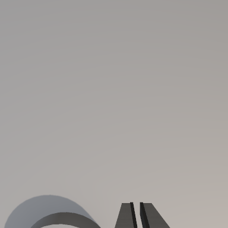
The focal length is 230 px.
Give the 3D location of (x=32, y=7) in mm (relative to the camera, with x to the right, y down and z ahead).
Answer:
(-85, -111, 242)

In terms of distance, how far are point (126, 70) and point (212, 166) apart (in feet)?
0.46

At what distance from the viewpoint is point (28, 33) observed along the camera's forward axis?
245 millimetres

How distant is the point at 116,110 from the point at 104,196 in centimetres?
9.8

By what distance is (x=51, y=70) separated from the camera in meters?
0.25

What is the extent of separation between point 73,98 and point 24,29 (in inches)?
3.45

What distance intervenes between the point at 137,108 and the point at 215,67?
0.09 metres

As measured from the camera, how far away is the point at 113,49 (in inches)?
9.61

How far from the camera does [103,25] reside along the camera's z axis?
242 mm

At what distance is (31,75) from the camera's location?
249 mm

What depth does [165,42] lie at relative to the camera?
0.794 feet

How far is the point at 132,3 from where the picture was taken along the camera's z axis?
0.24m

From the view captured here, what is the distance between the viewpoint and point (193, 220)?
0.852 feet

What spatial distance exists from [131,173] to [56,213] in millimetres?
95

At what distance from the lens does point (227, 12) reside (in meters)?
0.24

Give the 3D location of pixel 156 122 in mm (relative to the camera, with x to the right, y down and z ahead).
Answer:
(46, 9, 250)

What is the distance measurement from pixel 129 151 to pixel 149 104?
5.4 centimetres

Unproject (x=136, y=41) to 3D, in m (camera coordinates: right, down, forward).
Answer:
(0.024, -0.076, 0.243)
